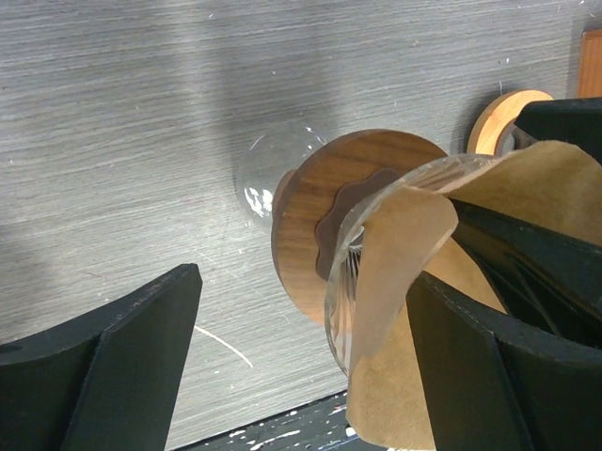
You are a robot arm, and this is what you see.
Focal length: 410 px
From the lens, the point at (x=222, y=330) is about 34.1 cm away.
The range from the camera to the point at (x=103, y=171) is 27.6 cm.
The estimated depth of the point at (x=281, y=325) from the camera is 35.8 cm.
The point at (x=482, y=423) is at a depth of 8.5 cm.
The point at (x=318, y=158) appears at a camera distance of 17.0 cm.
Measured from the camera, the point at (x=241, y=115) is 29.2 cm away.
